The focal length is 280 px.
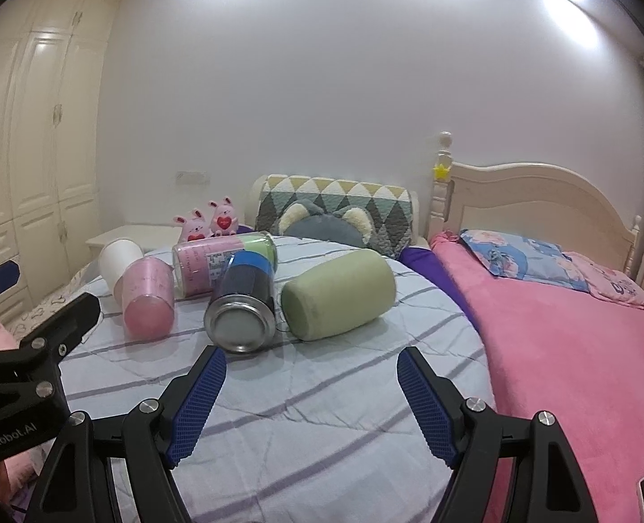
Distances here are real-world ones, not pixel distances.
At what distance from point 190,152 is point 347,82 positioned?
0.911m

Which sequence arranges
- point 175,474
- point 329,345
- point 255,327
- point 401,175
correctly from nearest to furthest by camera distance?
1. point 175,474
2. point 255,327
3. point 329,345
4. point 401,175

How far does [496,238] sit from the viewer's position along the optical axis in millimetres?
1054

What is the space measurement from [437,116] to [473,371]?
4.042 feet

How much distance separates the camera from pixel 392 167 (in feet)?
3.985

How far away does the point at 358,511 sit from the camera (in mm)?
106

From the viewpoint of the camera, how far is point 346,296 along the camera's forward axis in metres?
0.252

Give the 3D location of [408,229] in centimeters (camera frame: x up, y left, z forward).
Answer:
(13.4, -35.8, 109.7)

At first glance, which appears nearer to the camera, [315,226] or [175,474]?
[175,474]

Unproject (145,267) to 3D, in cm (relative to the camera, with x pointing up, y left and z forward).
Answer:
(-0.4, 18.1, 24.3)

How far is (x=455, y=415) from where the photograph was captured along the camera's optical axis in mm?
65

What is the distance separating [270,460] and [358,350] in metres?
0.137

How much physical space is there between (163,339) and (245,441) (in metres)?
0.143

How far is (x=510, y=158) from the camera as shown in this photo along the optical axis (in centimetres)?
107.9

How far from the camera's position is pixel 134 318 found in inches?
8.37

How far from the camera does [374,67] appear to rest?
1.051m

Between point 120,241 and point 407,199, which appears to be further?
point 407,199

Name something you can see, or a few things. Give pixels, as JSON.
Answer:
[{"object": "pink bed", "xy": [561, 331]}]
